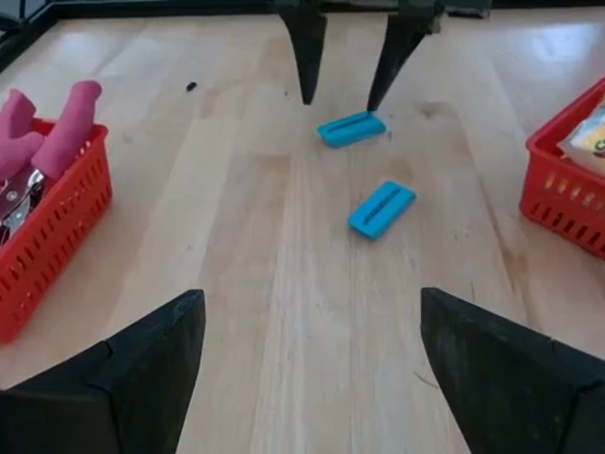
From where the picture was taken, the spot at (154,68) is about 0.43 m away.
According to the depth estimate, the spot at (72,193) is 0.24 m from the camera.
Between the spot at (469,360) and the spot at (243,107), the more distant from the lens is the spot at (243,107).
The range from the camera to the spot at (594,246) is 0.25 m.
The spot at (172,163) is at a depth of 0.32 m.
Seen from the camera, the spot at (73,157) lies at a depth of 0.24 m.
